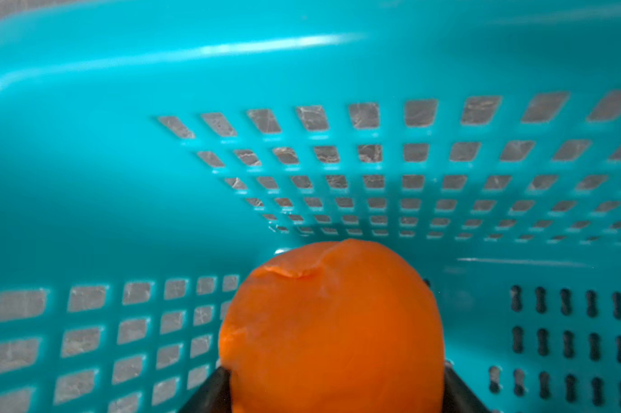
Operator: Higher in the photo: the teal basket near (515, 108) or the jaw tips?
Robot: The teal basket near (515, 108).
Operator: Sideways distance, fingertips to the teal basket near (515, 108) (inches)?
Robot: Right 1.2 inches.
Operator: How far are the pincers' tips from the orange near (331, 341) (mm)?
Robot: Roughly 30 millimeters.
